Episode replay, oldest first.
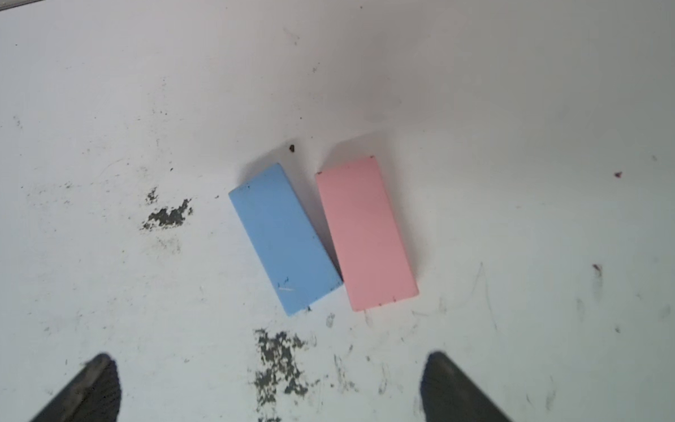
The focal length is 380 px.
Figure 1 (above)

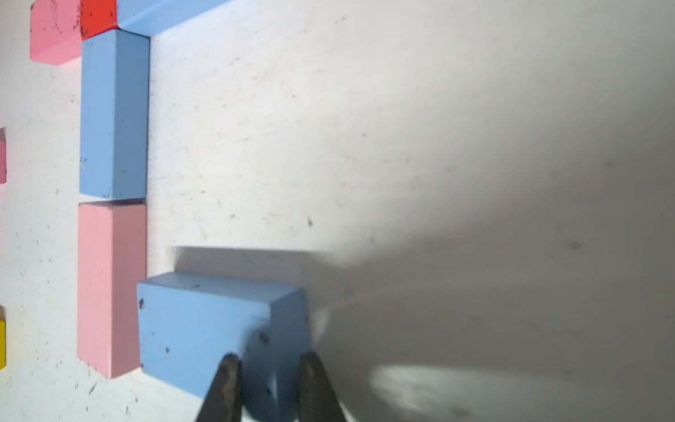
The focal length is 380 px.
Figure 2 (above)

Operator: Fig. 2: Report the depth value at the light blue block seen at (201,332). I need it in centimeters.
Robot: 10.7 centimetres
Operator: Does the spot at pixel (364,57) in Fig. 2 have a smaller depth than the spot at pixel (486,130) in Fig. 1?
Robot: Yes
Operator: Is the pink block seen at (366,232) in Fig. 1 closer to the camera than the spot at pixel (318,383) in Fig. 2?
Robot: No
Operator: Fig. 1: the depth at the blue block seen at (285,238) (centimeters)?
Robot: 17.8 centimetres
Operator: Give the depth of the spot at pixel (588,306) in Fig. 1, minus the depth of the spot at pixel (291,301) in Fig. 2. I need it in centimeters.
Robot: 9.0 centimetres
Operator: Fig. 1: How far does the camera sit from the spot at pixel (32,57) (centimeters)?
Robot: 19.8 centimetres
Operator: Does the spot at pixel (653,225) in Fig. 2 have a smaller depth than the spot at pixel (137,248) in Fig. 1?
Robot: Yes
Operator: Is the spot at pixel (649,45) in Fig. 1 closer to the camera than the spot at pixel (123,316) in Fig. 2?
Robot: No
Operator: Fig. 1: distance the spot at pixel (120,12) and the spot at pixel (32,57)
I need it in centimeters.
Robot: 6.2 centimetres
